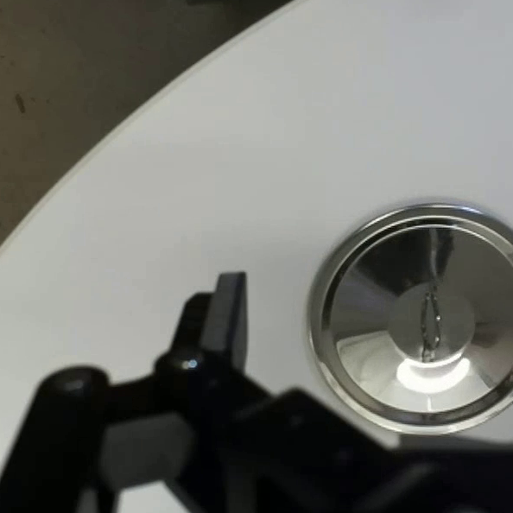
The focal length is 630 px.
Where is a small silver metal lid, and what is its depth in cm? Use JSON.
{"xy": [430, 295], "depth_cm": 26.9}
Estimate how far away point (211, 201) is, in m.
0.265
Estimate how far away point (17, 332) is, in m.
0.278
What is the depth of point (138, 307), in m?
0.275
